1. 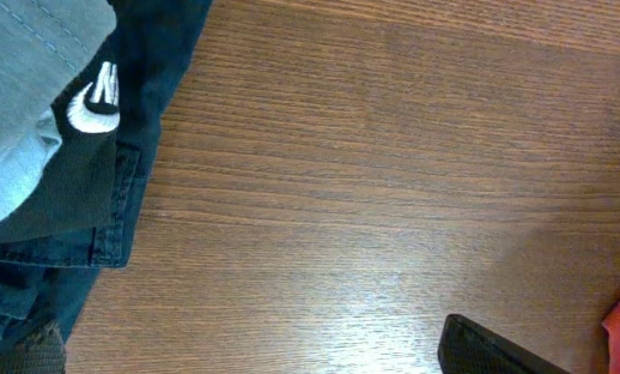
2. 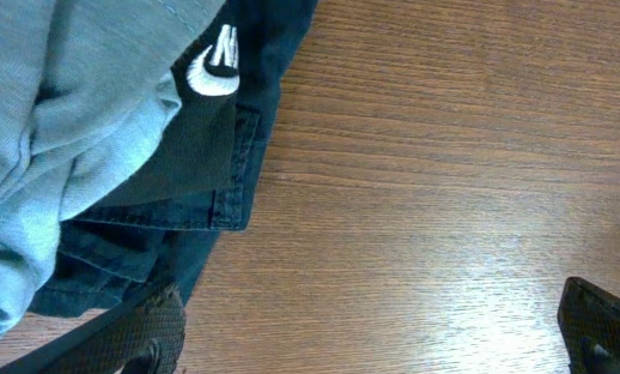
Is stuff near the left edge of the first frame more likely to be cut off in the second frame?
no
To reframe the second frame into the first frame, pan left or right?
right
